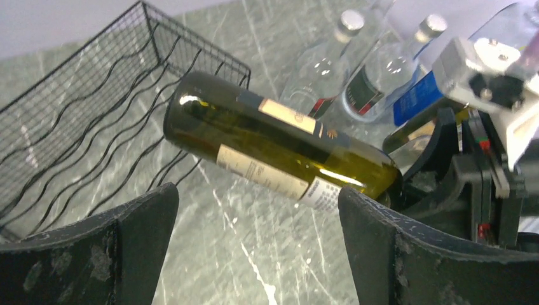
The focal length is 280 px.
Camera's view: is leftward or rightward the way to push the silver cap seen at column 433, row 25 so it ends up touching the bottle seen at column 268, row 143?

Leftward

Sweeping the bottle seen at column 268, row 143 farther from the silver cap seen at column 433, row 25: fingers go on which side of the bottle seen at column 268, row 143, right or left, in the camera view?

Right

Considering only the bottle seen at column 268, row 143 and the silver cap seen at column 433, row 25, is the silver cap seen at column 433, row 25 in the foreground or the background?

The background

